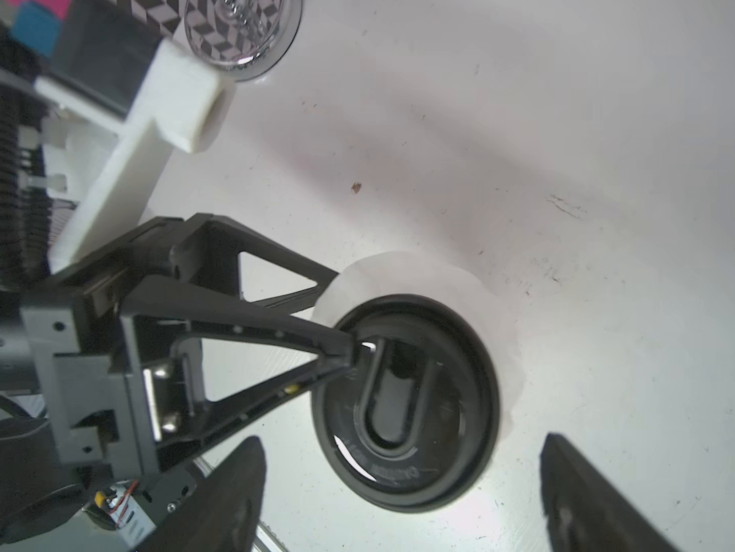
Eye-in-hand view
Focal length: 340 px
Q1. gap between jaw tips and the black round lid @ x=405, y=401? Tell me briefly.
A1. From the fingertips, the distance to the black round lid @ x=405, y=401 comes to 5.5 centimeters.

